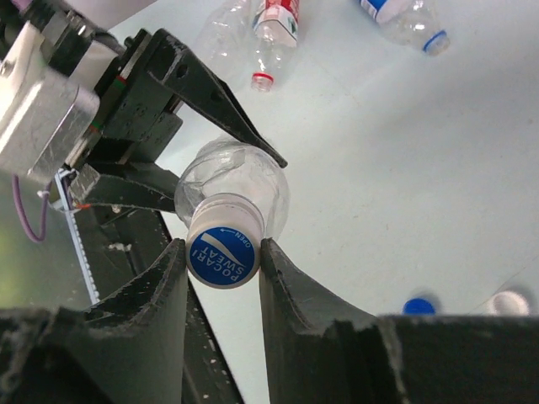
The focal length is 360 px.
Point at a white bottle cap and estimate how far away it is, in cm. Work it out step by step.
Location: (226, 233)
Edges: (217, 288), (231, 194)
Apparent size = √((231 - 217)² + (288 - 194)²) = 95 px
Real size ≈ 3.8 cm
Depth = focal length · real size / apparent size = 360 · 3.8 / 95 = 14.4 cm
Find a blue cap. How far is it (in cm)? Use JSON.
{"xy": [414, 303], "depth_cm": 39.0}
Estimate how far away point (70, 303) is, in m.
0.494
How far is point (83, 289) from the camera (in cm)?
49.6
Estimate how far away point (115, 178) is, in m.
0.196
